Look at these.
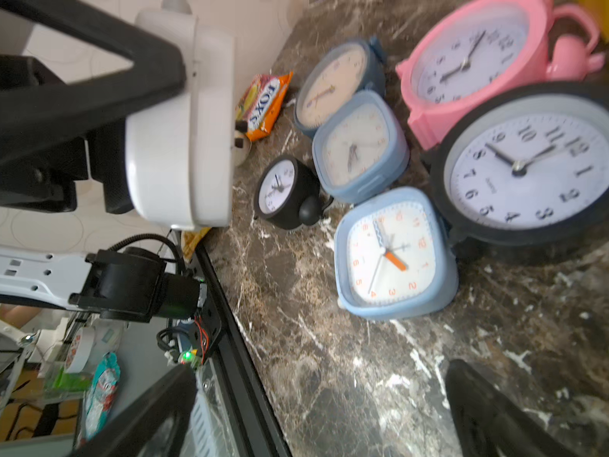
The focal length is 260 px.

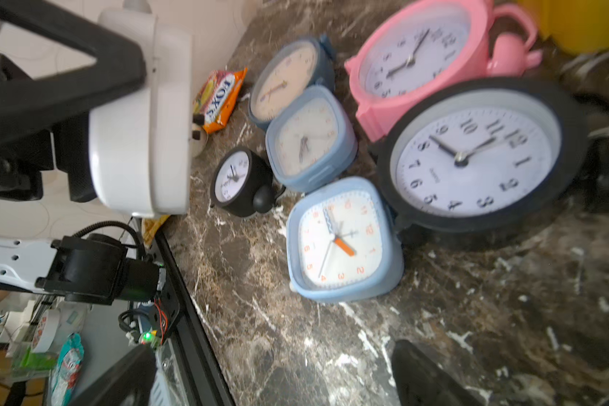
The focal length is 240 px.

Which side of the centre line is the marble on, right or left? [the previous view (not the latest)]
right
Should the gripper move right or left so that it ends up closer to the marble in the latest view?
right
